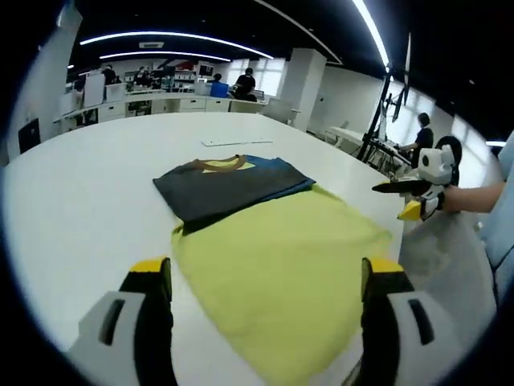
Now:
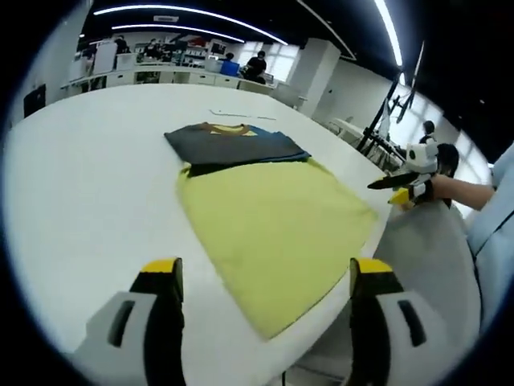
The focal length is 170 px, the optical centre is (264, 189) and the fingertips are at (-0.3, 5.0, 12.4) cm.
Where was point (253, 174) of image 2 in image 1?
[255, 218]
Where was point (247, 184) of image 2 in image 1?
[250, 234]
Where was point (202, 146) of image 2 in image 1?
[195, 193]
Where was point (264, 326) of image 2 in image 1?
[279, 383]
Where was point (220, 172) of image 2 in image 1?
[218, 223]
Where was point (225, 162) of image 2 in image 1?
[222, 210]
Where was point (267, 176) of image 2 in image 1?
[270, 217]
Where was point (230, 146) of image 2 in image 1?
[226, 187]
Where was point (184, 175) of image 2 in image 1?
[177, 235]
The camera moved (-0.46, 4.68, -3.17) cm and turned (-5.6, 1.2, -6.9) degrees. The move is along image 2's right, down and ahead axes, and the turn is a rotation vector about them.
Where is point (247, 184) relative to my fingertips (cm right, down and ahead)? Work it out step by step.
Same point in image 1: (250, 234)
Lens distortion: small
Corrected for the turn = (250, 234) rotated by (5.6, -1.2, 6.9) degrees = (243, 215)
Shift in y = 215 - 184 = 31 px
Pixels from centre = 215 - 189 = 26 px
Depth = (focal length * move down - pixels from centre * move ahead) / shift = (170 * 4.68 - 26 * (-3.17)) / 31 = (795.6 - (-82.42)) / 31 = 878.02 / 31 = 28.3 cm
Right of the camera = (x - centre x) * depth / focal length = (247 - 264) * 28.3 / 170 = -2.8 cm
Down from the camera = (y - centre y) * depth / focal length = (184 - 189) * 28.3 / 170 = -0.8 cm
From the fingertips = (right, down, depth) - fingertips = (-2.8, -0.8, 28.3) - (-0.3, 5.0, 12.4) = (-2.5, -5.8, 15.9) cm
Is that point where the fingertips would close? no
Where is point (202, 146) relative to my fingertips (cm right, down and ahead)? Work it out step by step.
Same point in image 1: (195, 193)
Lens distortion: too large to triangulate
Depth by eye ~ 30.8 cm
Right of the camera ~ -12.0 cm
Down from the camera ~ -8.3 cm
From the fingertips = (right, down, depth) - fingertips = (-12.0, -8.3, 30.8) - (-0.3, 5.0, 12.4) = (-11.7, -13.3, 18.4) cm
Is that point where the fingertips would close? no
